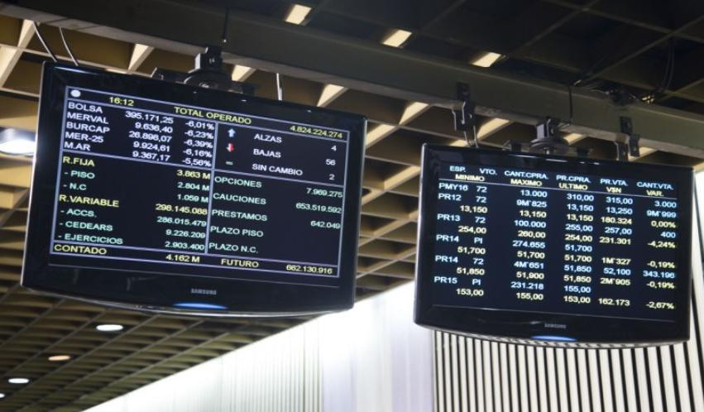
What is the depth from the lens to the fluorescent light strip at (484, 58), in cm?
377.5
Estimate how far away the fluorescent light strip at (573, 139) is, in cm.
451.2
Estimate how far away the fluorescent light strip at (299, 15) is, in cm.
345.3
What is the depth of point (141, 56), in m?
3.75
